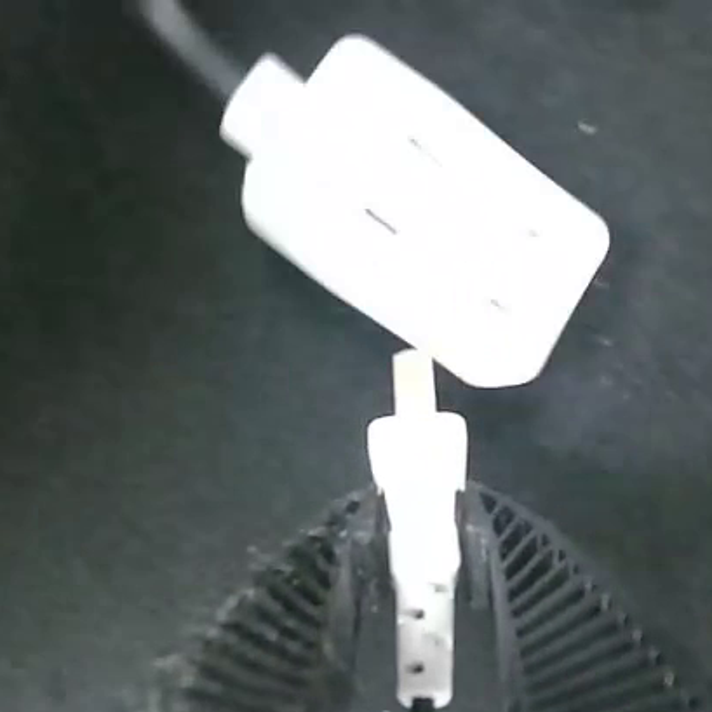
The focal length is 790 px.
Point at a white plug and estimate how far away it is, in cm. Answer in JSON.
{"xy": [376, 183], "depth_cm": 12.1}
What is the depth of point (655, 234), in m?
0.14
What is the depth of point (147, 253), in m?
0.13
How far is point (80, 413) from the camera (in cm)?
13.9
